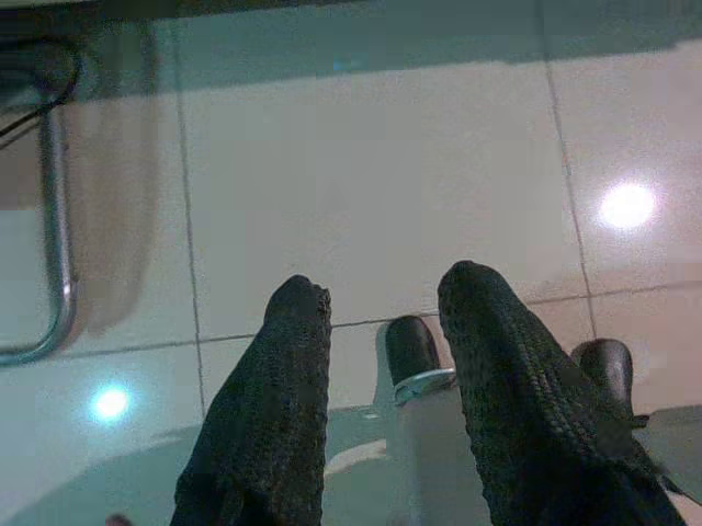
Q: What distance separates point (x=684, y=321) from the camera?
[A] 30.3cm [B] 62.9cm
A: [B] 62.9cm
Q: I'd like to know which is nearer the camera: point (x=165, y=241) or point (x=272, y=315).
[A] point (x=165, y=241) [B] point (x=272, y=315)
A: [B] point (x=272, y=315)
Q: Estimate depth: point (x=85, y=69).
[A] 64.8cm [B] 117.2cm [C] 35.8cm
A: [A] 64.8cm
